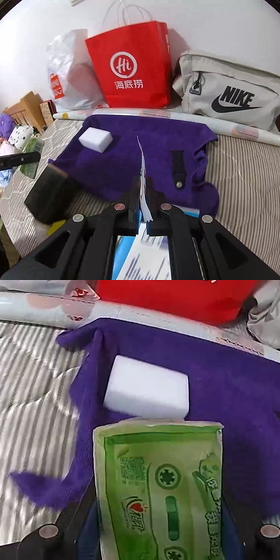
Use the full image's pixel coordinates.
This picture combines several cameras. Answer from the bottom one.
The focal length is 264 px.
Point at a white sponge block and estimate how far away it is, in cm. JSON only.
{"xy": [148, 395], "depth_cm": 24.6}
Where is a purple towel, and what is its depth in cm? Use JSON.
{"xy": [249, 417], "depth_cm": 32.3}
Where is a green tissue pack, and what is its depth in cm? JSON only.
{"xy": [163, 501], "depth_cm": 9.4}
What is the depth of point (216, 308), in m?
0.378
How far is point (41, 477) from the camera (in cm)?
18.6
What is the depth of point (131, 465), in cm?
9.4
